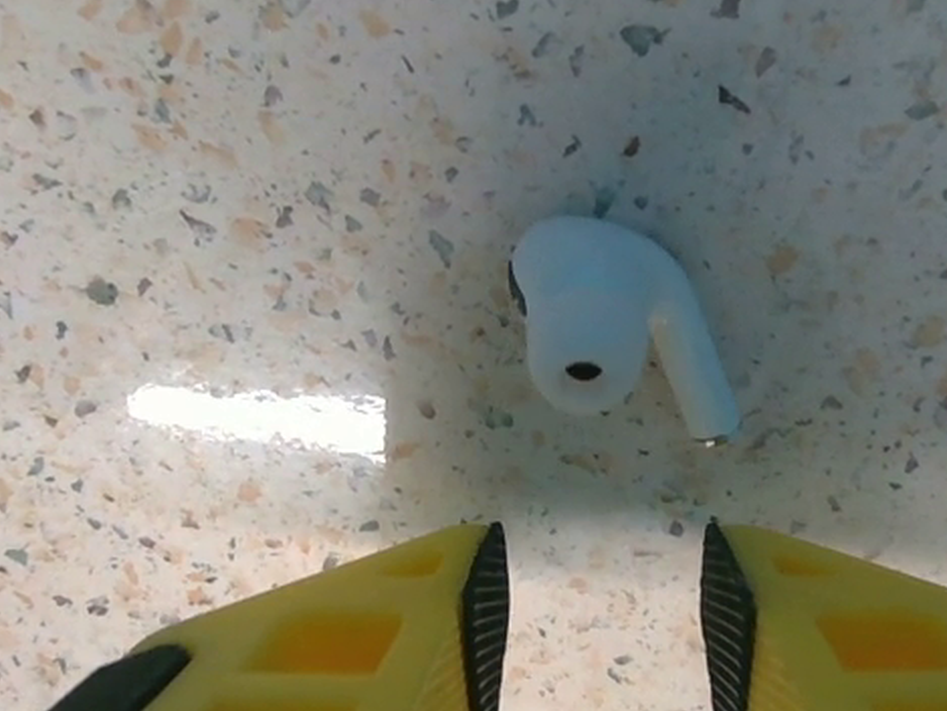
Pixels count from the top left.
Determine whether the small white stemmed earbud at 600,314 is within 8 centimeters of the end-effector fingertips. Answer yes or no.
Yes
